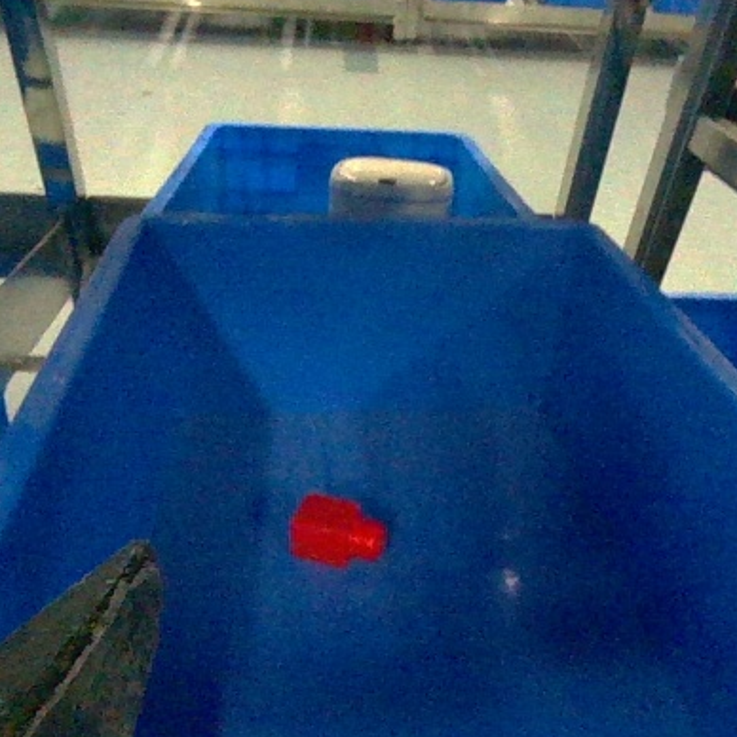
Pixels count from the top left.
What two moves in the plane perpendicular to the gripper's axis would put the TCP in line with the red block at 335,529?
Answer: Left by 60 mm / down by 248 mm
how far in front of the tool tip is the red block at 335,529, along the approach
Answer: 304 mm
